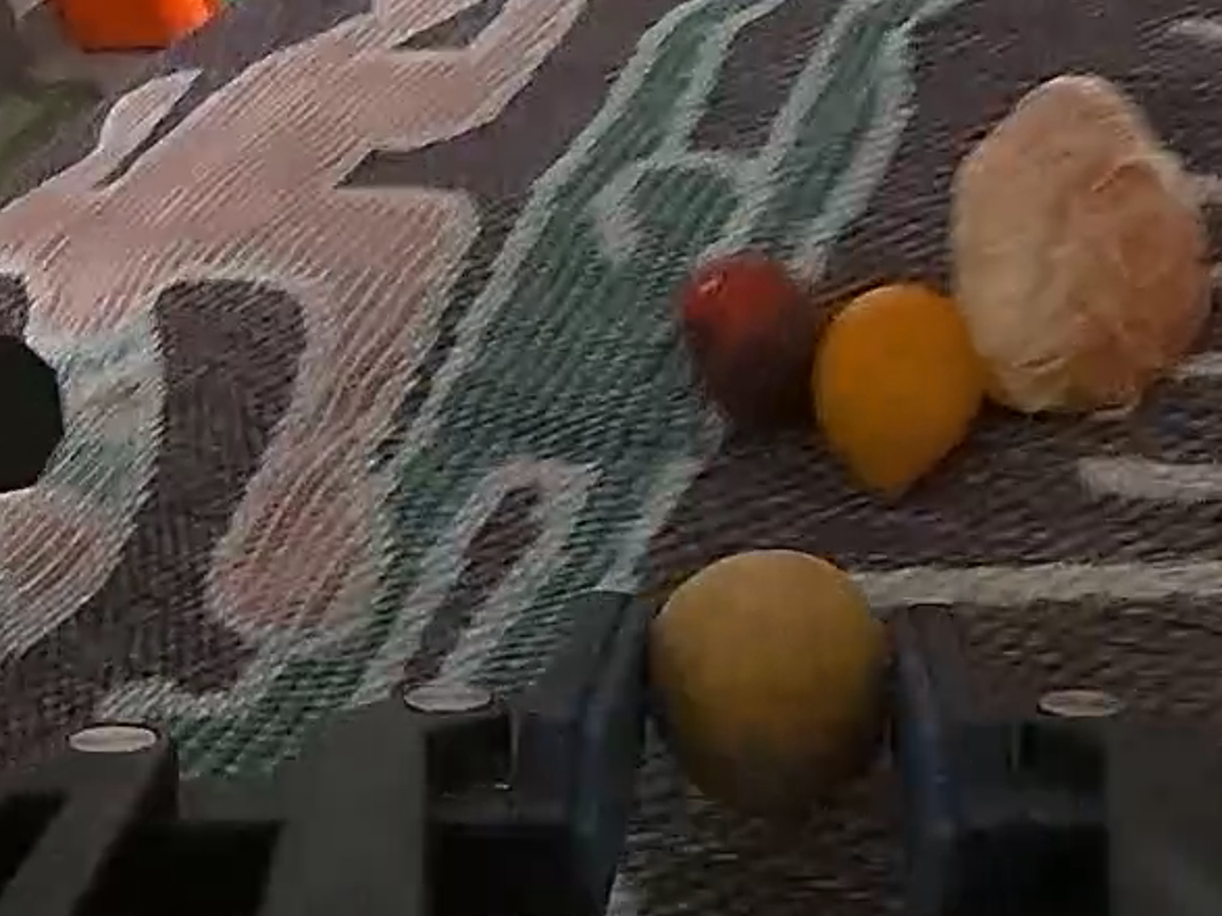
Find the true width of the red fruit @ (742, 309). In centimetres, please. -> Maybe 1.8 cm.
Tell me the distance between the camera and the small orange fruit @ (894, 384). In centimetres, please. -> The depth is 20.7 cm.
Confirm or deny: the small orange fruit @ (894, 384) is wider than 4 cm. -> No
